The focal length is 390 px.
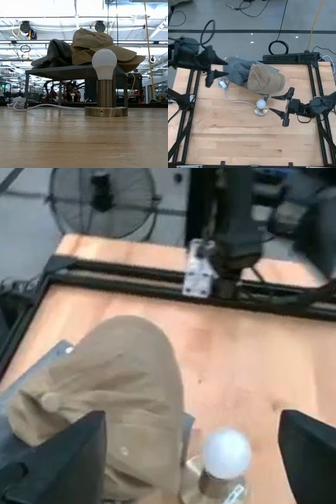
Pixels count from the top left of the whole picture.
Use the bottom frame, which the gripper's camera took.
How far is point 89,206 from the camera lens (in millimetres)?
2123

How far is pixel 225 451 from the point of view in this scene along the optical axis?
1.457ft

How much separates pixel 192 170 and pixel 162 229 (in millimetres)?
1337

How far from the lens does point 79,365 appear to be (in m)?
0.374

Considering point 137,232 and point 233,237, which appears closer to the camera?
point 233,237

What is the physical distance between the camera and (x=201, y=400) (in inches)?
25.70

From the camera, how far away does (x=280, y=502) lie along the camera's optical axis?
0.542m

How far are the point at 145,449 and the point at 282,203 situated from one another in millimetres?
256

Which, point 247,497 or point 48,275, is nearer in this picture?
point 247,497

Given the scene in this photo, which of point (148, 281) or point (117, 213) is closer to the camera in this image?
point (148, 281)

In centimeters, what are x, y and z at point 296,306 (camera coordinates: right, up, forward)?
(25.6, 5.8, 79.3)

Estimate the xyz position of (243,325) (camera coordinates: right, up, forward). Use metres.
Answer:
(0.148, 0.020, 0.780)

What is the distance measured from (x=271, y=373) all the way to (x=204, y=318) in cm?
17.5

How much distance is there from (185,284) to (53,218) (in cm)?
188.7

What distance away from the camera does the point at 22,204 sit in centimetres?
252.1

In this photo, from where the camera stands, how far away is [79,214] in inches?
81.91

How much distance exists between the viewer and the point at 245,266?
0.728m
